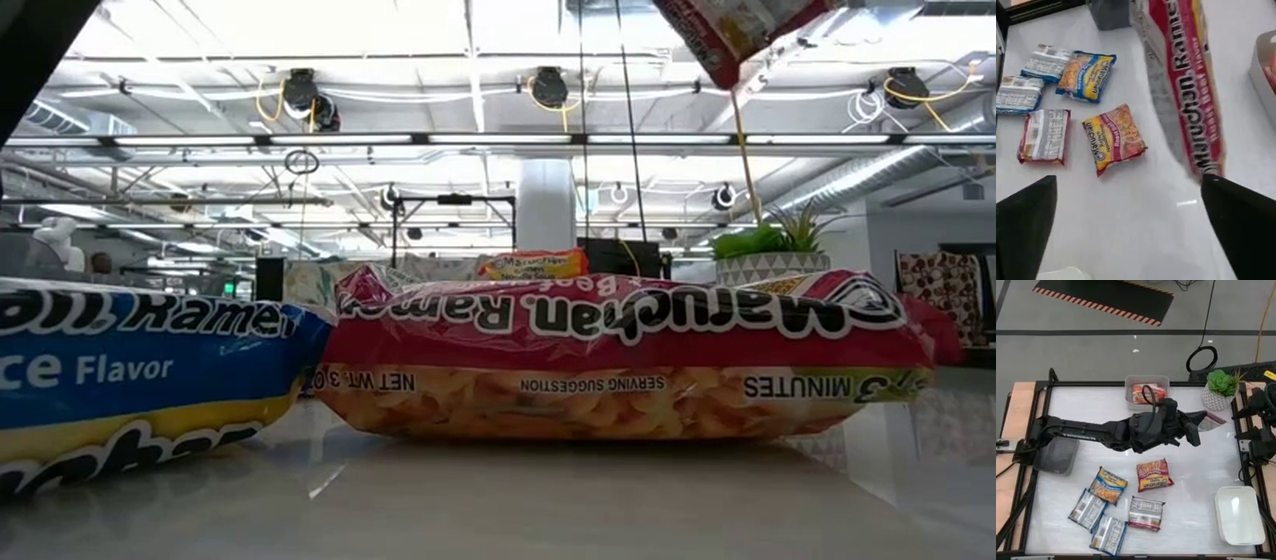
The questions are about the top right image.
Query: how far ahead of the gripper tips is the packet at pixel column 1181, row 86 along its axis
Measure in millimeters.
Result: 26mm.
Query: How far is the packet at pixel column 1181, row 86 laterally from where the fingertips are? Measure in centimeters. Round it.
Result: Probably 3cm to the right.
